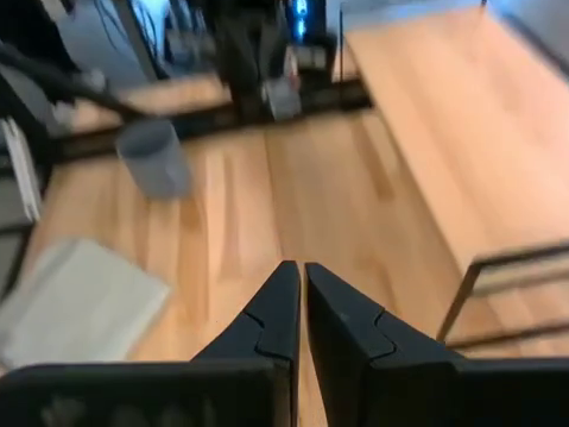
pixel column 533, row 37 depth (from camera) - 84.1 in
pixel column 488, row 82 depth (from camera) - 16.7 in
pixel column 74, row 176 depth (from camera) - 25.1 in
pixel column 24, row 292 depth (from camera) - 19.4 in
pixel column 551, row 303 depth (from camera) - 16.7 in
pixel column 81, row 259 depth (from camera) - 20.0 in
